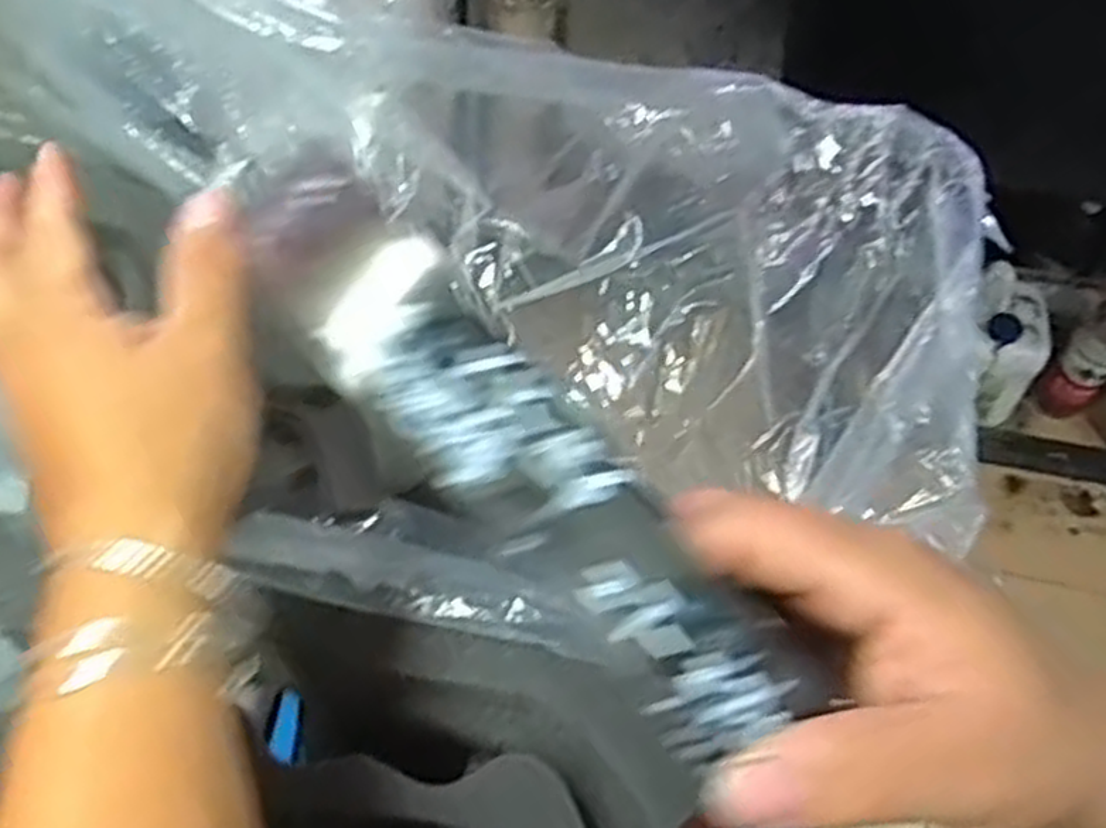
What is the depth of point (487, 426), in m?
0.223
